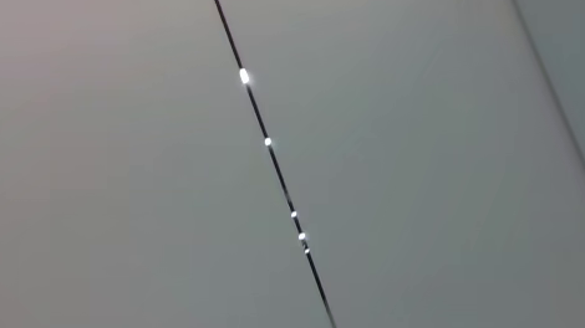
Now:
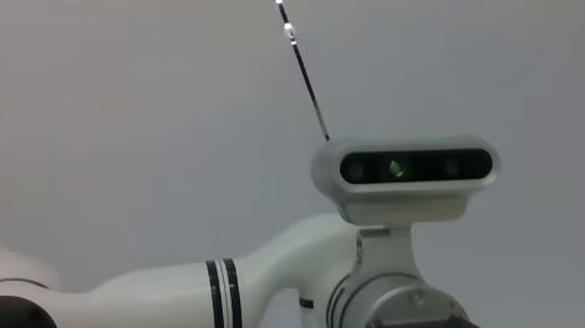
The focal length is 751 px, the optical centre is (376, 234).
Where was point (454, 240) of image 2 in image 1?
out of view
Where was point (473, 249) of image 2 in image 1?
out of view
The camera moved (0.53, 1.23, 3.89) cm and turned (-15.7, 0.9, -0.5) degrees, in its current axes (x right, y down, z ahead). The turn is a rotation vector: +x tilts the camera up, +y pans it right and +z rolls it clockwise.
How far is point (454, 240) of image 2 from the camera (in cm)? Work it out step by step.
In image 1: out of view, so can't triangulate
Estimated depth ≈ 85.2 cm
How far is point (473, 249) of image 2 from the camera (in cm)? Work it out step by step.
In image 1: out of view, so can't triangulate
Estimated depth ≈ 85.5 cm
